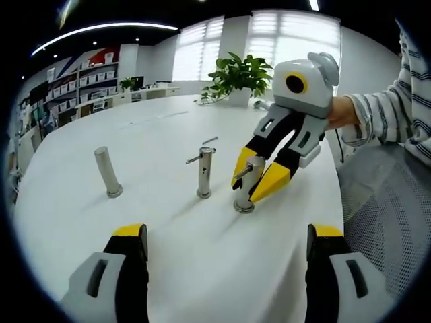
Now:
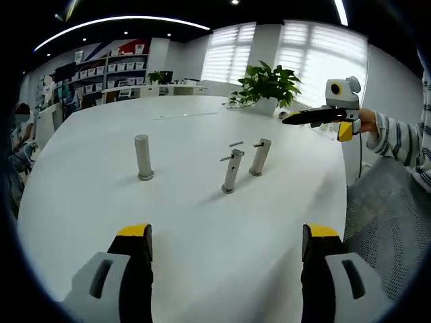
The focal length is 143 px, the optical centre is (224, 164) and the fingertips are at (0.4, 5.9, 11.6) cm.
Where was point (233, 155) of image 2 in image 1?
[201, 154]
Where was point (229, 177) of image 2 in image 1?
[202, 180]
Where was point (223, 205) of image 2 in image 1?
[200, 214]
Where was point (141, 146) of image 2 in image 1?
[102, 160]
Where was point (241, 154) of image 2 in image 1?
[211, 151]
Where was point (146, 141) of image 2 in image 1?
[106, 154]
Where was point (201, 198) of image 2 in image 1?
[173, 209]
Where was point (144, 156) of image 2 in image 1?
[107, 170]
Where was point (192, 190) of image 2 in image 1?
[164, 201]
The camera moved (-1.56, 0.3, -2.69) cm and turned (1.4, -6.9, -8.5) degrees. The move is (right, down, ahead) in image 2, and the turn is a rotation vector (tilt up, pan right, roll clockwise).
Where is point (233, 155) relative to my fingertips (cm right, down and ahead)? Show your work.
In image 1: (201, 154)
Lens distortion: small
With the camera's turn undone = (201, 154) rotated by (-1.4, 6.9, 8.5) degrees = (220, 156)
Parallax in x = 220 - 233 = -13 px
Pixels from centre = 220 - 224 = -4 px
Depth = (focal length * move right - pixels from centre * move ahead) / parallax = (143 * (-1.56) - (-4) * (-2.69)) / (-13) = (-223.08 - 10.76) / (-13) = -233.84 / (-13) = 18.0 cm
Right of the camera = (x - centre x) * depth / focal length = (233 - 224) * 18.0 / 143 = 1.1 cm
Down from the camera = (y - centre y) * depth / focal length = (155 - 164) * 18.0 / 143 = -1.1 cm
Offset = (right, down, depth) - fingertips = (1.1, -1.1, 18.0) - (0.4, 5.9, 11.6) = (0.7, -7.0, 6.4) cm
Between the fingers? no
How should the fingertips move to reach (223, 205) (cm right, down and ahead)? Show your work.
In image 1: (200, 214)
Lens distortion: too large to triangulate
Depth ~ 18.2 cm
Right of the camera ~ -0.1 cm
Down from the camera ~ 5.4 cm
Offset = (right, down, depth) - fingertips = (-0.1, 5.4, 18.2) - (0.4, 5.9, 11.6) = (-0.5, -0.5, 6.6) cm
Between the fingers? no
